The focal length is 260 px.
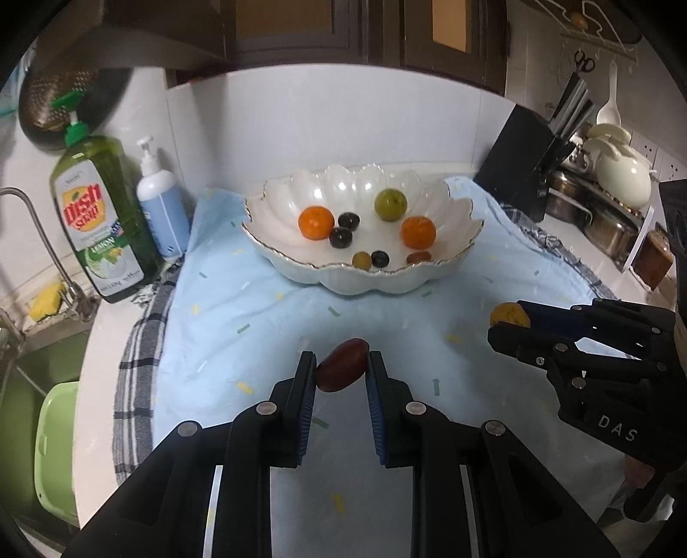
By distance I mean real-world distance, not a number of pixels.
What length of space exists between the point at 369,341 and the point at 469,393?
0.100m

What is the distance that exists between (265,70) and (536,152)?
468 mm

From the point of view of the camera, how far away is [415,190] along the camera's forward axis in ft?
1.225

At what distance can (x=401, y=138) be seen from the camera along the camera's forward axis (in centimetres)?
41.9

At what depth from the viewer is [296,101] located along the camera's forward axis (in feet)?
1.030

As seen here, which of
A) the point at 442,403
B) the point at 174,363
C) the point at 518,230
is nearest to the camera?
the point at 442,403

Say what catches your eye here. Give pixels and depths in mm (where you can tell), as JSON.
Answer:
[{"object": "light blue cloth", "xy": [241, 309], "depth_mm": 258}, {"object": "dark red oval fruit", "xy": [342, 365], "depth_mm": 117}, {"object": "white scalloped bowl", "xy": [451, 202], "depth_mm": 327}, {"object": "green dish soap bottle", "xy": [103, 215]}, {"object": "checked cloth", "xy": [138, 365], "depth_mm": 200}, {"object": "black knife block", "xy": [522, 168], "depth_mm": 374}]

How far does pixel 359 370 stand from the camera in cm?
11.9

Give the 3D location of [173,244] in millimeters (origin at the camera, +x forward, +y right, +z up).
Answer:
(309, -231, 66)

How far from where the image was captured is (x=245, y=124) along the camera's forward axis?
309 mm

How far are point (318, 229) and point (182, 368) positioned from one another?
226mm

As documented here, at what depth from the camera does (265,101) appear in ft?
0.974

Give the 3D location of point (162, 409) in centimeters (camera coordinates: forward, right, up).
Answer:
(17.2, -15.2, -10.0)

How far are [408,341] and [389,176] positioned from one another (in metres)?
0.284

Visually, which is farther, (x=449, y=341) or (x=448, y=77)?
(x=448, y=77)

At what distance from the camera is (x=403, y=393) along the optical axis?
0.284 feet

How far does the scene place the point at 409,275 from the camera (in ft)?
0.698

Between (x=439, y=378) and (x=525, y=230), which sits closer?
(x=439, y=378)
